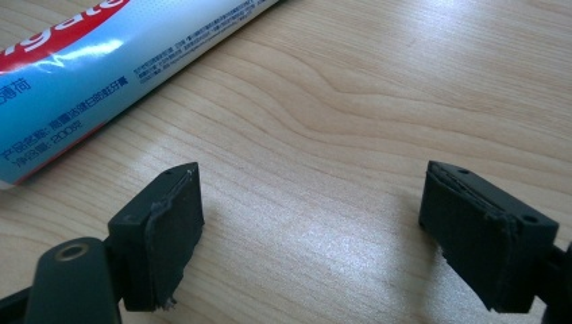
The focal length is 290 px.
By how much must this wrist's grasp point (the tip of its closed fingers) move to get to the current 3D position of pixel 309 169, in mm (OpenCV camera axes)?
(1, -3, 3)

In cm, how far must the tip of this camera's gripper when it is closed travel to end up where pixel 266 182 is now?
1.6

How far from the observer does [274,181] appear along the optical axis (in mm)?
114

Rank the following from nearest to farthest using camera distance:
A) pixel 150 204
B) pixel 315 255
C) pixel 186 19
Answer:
pixel 150 204 < pixel 315 255 < pixel 186 19

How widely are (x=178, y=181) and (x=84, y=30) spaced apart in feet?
0.25

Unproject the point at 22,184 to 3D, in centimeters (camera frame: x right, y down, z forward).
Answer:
(-10.3, 0.9, 11.4)

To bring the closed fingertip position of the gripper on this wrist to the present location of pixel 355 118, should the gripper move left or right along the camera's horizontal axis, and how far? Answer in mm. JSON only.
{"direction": "right", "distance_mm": 22}

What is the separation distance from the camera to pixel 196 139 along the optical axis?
0.12 m

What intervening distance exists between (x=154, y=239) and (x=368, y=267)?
0.07 m

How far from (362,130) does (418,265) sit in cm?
5.6

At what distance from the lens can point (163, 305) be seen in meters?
0.07

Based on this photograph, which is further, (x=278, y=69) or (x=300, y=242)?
(x=278, y=69)

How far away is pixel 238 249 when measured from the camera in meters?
0.10

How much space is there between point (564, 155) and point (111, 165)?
18.2cm

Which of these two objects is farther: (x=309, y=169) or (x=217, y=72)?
(x=217, y=72)

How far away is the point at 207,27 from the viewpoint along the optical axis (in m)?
0.13

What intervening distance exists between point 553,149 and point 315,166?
0.321 ft

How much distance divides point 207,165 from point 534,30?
17.9cm

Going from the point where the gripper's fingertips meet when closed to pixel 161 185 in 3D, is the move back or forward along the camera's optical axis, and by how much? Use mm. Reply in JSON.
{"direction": "back", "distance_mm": 35}

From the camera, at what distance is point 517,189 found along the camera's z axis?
0.11 meters

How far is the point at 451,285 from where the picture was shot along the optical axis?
0.10 m

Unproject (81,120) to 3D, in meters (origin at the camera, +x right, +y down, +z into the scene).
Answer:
(-0.075, -0.015, 0.108)

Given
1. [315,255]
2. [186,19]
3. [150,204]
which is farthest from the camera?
[186,19]

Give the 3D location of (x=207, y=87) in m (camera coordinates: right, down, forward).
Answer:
(-0.037, -0.035, 0.137)

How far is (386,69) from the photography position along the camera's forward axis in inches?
5.53

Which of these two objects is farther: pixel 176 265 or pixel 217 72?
pixel 217 72

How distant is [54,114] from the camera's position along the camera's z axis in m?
0.10
